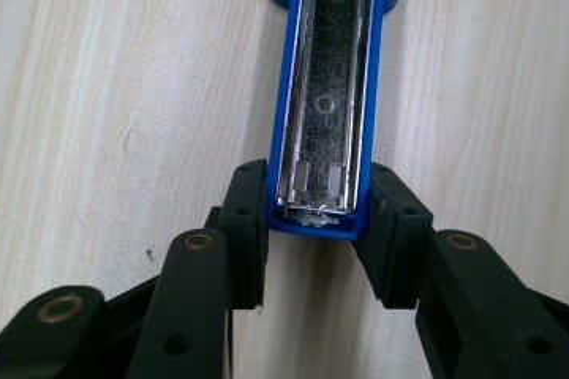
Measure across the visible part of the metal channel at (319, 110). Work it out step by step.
Physical size ≈ 2.0 cm
Edges: (287, 108), (363, 115)
Size in pixels = √((363 - 287)² + (115 - 108)²) = 76 px
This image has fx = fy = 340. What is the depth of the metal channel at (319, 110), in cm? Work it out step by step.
Depth = focal length · physical size / size in pixels = 340 · 2.0 / 76 = 8.9 cm
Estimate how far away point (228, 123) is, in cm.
12.2
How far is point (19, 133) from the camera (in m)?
0.12
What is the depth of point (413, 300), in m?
0.08
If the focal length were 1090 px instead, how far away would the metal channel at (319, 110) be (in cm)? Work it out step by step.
Depth = focal length · physical size / size in pixels = 1090 · 2.0 / 76 = 28.7 cm
